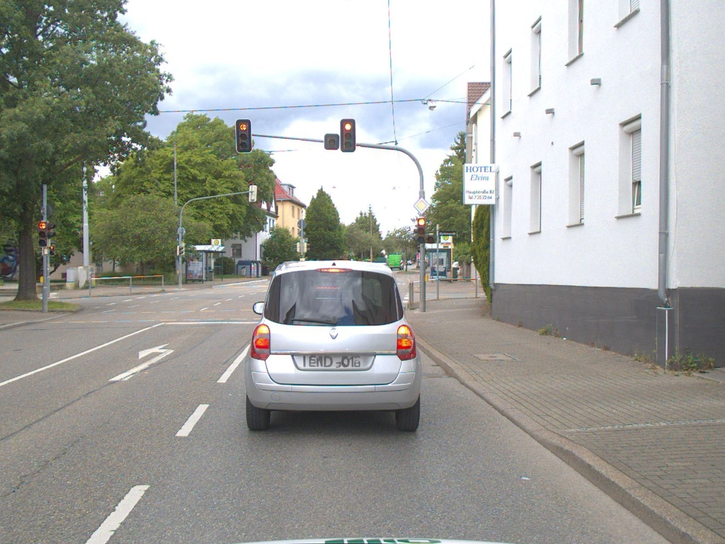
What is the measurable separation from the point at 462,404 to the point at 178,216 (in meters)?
49.3

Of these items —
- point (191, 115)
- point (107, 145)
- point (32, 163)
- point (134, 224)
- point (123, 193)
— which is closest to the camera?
point (107, 145)

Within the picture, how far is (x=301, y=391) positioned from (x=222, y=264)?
6977 centimetres

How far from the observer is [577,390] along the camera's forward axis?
8691 millimetres

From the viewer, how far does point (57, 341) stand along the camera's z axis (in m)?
15.7

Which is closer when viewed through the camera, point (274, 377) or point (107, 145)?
point (274, 377)

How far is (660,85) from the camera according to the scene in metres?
10.6

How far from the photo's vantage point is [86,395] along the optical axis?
8.75 metres

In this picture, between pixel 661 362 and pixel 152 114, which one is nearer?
pixel 661 362

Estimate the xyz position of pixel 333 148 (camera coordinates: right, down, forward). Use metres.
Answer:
(-0.95, -3.88, 24.09)

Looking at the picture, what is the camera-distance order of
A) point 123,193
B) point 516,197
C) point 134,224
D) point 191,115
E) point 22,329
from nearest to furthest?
point 516,197 → point 22,329 → point 134,224 → point 123,193 → point 191,115

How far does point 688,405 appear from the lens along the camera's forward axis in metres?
7.57

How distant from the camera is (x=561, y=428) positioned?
6.84 metres

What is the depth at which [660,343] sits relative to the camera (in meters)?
10.4

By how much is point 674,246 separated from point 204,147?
6005 centimetres

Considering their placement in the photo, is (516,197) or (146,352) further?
(516,197)

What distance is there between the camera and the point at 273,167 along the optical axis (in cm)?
7342

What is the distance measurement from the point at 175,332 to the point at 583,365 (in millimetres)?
10178

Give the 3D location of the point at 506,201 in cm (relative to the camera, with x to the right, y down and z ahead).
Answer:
(367, -170, 1869)

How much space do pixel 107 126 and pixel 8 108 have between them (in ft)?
12.1

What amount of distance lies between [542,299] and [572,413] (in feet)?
27.5

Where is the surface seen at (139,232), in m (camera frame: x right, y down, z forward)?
(-15.54, -2.62, 50.65)

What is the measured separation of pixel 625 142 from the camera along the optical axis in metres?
11.9
